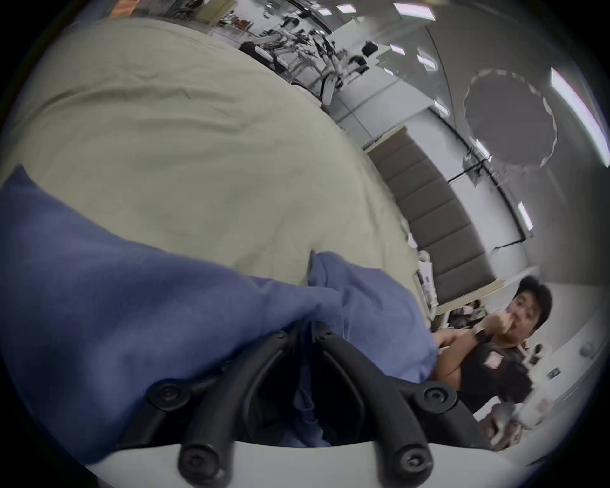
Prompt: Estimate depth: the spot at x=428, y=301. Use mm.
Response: The depth of the spot at x=428, y=301 is 560 millimeters.

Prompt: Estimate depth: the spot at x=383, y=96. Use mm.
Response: The depth of the spot at x=383, y=96 is 2293 millimeters.

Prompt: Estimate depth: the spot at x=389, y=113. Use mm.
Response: The depth of the spot at x=389, y=113 is 2215 millimeters.

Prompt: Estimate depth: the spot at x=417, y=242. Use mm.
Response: The depth of the spot at x=417, y=242 is 853 millimeters.

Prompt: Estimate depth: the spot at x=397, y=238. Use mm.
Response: The depth of the spot at x=397, y=238 is 524 millimeters.

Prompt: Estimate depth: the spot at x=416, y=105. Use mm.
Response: The depth of the spot at x=416, y=105 is 1865 millimeters.

